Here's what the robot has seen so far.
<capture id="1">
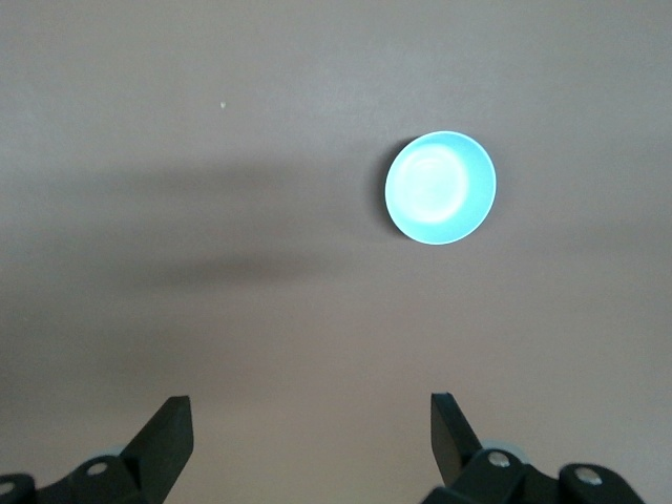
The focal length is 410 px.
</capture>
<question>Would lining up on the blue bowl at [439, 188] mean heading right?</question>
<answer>yes</answer>
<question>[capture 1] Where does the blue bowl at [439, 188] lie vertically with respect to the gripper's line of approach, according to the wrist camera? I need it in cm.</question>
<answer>up by 9.8 cm</answer>
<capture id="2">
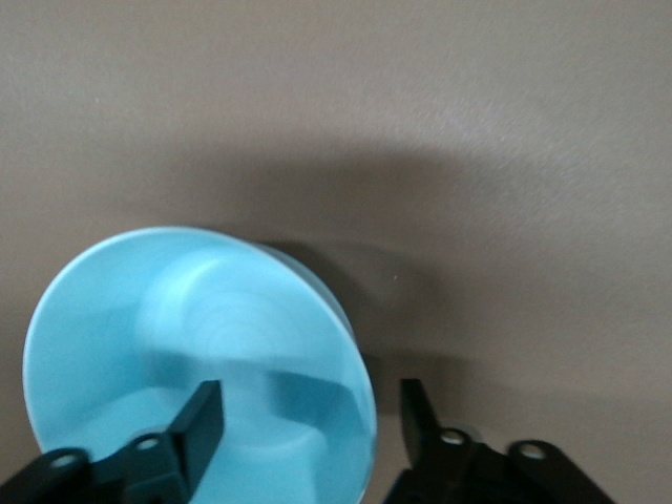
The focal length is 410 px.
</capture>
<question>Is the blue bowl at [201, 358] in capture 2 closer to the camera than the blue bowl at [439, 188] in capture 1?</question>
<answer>yes</answer>
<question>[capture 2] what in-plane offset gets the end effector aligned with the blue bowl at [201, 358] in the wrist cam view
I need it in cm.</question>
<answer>left by 4.8 cm and up by 1.4 cm</answer>
